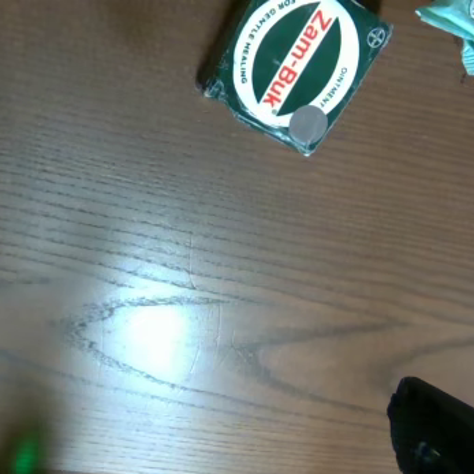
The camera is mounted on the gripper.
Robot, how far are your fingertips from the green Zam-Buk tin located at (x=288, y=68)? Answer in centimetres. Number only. 15.5
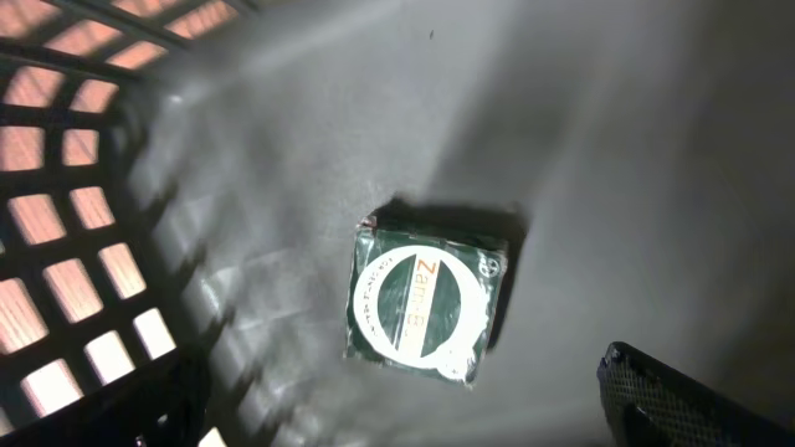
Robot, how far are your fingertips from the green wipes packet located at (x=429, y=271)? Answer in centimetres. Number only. 7.0
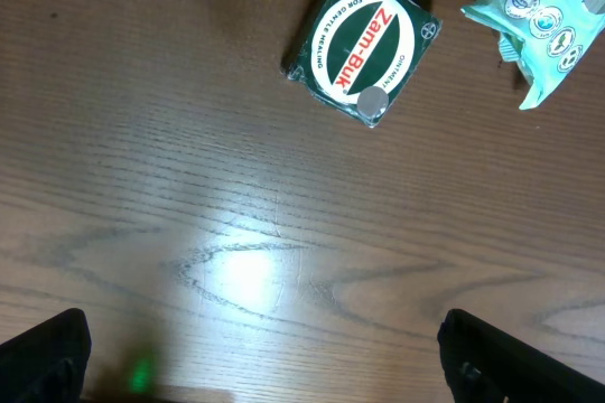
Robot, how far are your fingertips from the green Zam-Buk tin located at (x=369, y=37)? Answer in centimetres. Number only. 16.0
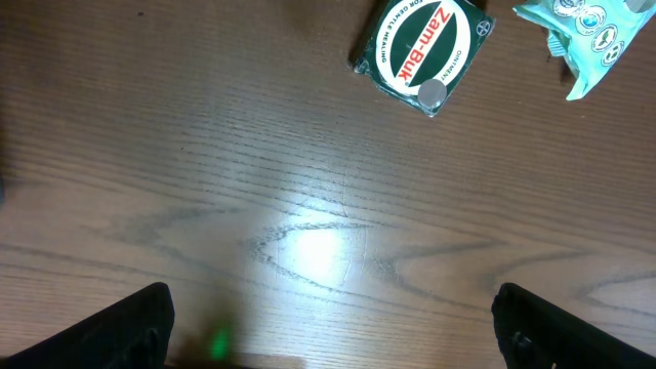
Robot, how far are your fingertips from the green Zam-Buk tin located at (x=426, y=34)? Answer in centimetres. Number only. 16.0
